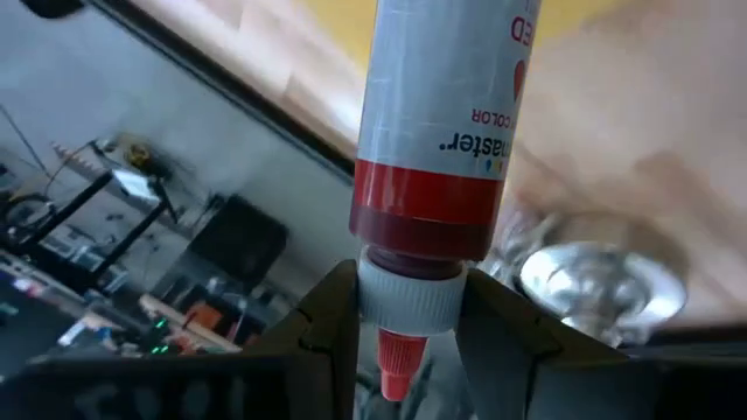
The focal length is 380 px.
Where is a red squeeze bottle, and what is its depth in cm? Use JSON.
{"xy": [452, 44], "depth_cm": 6.8}
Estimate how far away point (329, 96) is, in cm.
33.8
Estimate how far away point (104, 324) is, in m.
2.592
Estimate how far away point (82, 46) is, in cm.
195.4
